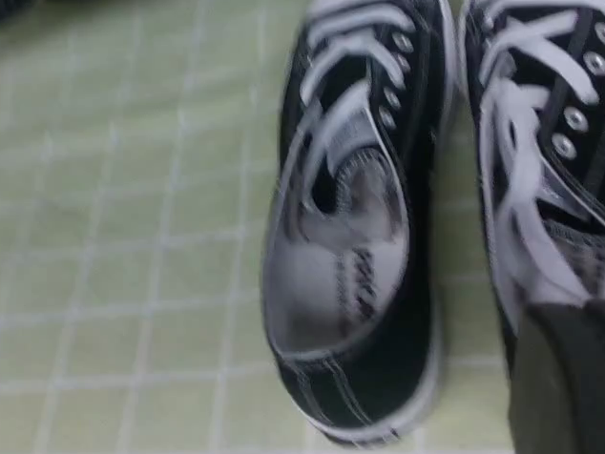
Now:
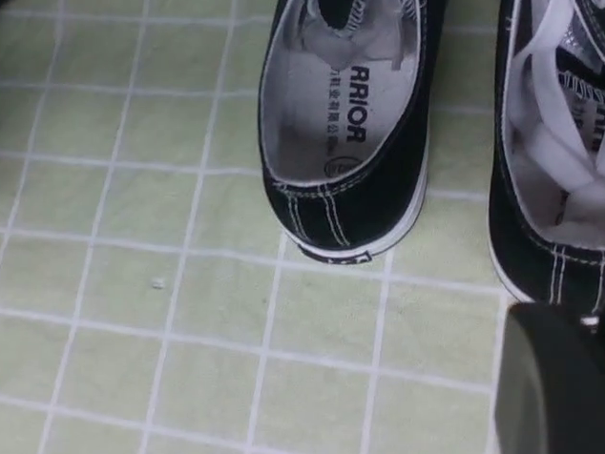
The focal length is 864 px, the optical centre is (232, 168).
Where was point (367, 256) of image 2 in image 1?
[395, 435]
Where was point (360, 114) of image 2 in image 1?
[368, 294]
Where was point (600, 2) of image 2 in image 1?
[567, 153]
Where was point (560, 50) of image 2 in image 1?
[540, 201]
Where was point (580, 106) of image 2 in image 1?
[578, 255]
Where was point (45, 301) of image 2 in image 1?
out of view
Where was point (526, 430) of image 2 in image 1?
on the gripper
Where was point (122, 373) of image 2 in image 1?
out of view
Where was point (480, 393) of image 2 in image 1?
out of view
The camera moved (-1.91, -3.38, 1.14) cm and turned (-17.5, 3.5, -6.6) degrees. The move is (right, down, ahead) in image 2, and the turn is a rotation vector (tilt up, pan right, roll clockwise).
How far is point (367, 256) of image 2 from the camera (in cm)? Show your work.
In image 1: (395, 435)
Lens distortion: small
Without the rotation = (395, 435) rotated by (17.5, -3.5, 6.6) degrees = (319, 175)
Parallax in y = 175 − 256 = -81 px
Pixels from centre = 175 − 168 = 7 px
Depth = (focal length × move down − pixels from centre × move ahead) ÷ parallax = (864 × (-3.38) − 7 × 1.14) ÷ (-81) = (-2920.32 − 7.98) ÷ (-81) = -2928.3 ÷ (-81) = 36.2 cm
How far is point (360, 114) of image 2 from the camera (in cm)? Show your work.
In image 1: (368, 294)
Lens distortion: small
Without the rotation = (368, 294) rotated by (17.5, -3.5, 6.6) degrees = (314, 40)
Parallax in y = 40 − 114 = -74 px
Pixels from centre = 40 − 168 = -128 px
Depth = (focal length × move down − pixels from centre × move ahead) ÷ parallax = (864 × (-3.38) − (-128) × 1.14) ÷ (-74) = (-2920.32 − (-145.92)) ÷ (-74) = -2774.4 ÷ (-74) = 37.5 cm
